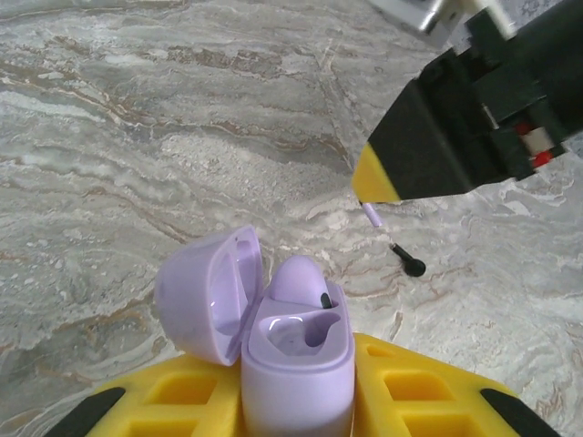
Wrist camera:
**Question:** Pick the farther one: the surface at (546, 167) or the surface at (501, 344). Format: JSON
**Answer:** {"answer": "surface at (546, 167)"}

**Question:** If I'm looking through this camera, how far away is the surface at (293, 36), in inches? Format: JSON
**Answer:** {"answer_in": 16.8}

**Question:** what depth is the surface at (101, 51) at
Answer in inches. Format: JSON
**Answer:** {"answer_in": 12.0}

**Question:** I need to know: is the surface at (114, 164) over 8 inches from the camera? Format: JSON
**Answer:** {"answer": true}

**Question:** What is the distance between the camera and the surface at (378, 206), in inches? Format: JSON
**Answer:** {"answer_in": 12.6}

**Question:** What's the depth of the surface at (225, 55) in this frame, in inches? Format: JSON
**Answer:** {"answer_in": 14.3}

